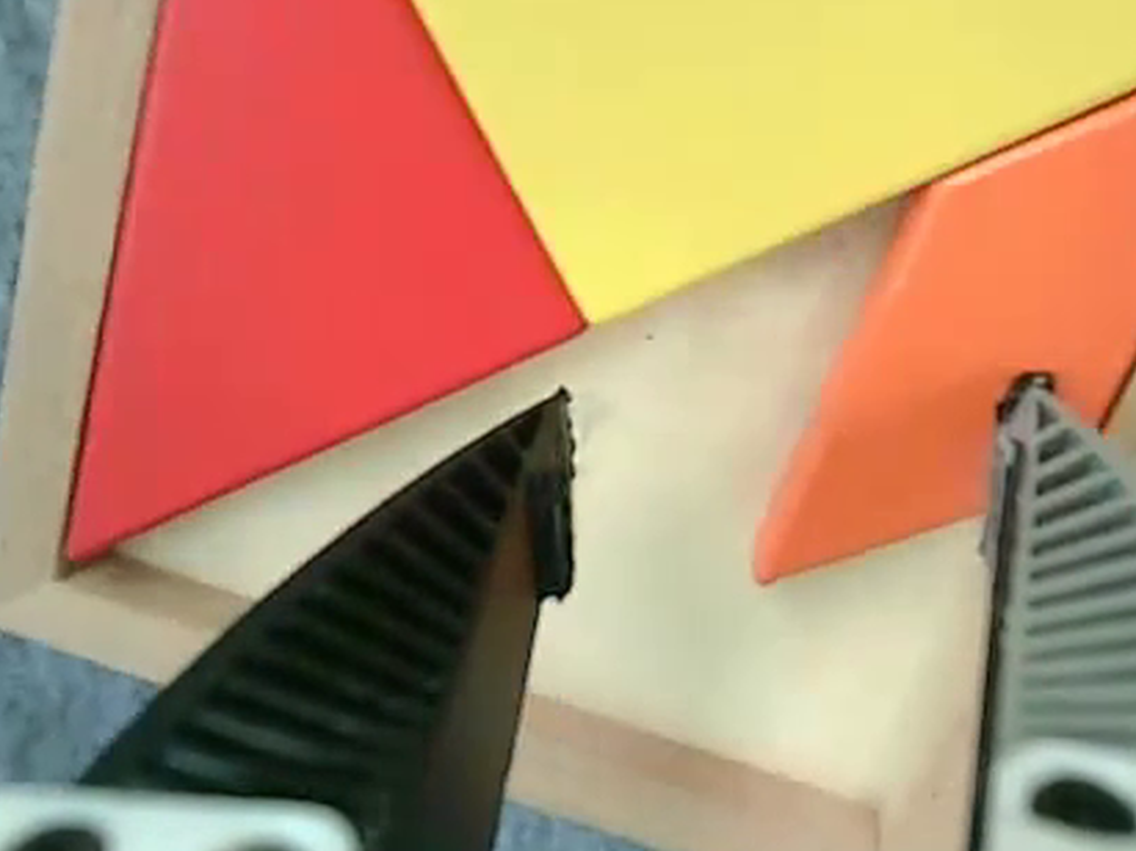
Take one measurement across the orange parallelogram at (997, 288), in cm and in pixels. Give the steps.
Physical size ≈ 2.7 cm
Edge pixels: (896, 233), (1133, 363)
Size in pixels = √((1133 − 896)² + (363 − 233)²) = 270 px
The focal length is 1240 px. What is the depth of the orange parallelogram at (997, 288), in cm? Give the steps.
Depth = focal length × physical size ÷ size in pixels = 1240 × 2.7 ÷ 270 = 12.4 cm
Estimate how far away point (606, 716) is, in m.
0.152
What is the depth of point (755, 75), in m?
0.116
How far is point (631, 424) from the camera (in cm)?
13.9
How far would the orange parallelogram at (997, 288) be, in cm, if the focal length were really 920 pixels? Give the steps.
Depth = focal length × physical size ÷ size in pixels = 920 × 2.7 ÷ 270 = 9.2 cm
